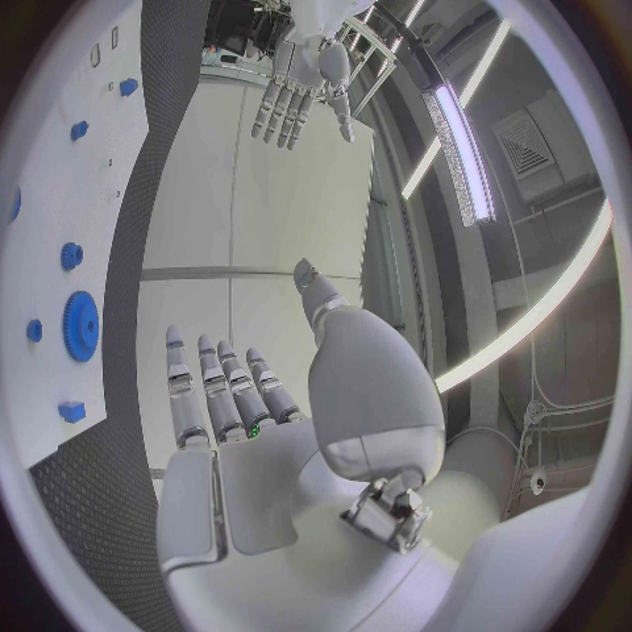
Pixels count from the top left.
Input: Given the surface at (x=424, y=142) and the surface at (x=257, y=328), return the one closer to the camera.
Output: The surface at (x=257, y=328)
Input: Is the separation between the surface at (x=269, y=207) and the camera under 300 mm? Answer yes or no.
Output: No
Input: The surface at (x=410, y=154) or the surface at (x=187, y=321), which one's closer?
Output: The surface at (x=187, y=321)
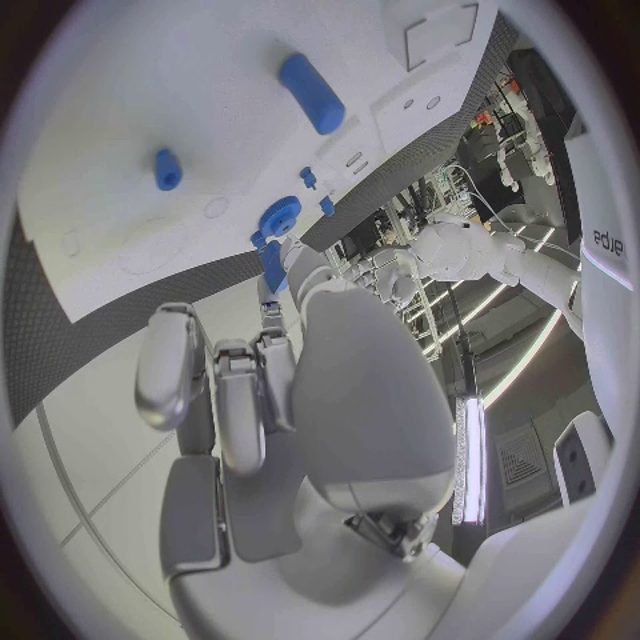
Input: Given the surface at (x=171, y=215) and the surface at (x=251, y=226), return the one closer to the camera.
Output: The surface at (x=171, y=215)
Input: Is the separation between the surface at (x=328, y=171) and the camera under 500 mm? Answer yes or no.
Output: Yes
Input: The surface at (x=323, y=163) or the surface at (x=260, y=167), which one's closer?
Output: The surface at (x=260, y=167)
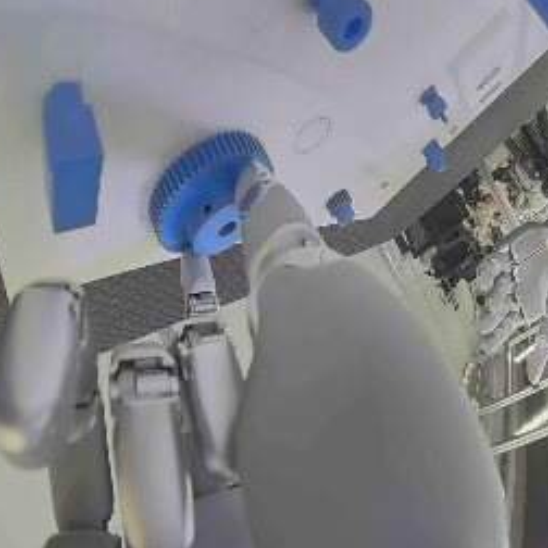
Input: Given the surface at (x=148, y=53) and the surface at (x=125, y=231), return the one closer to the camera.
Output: The surface at (x=148, y=53)
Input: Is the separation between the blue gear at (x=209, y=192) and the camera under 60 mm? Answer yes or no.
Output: No
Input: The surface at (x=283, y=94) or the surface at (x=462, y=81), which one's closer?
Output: The surface at (x=283, y=94)
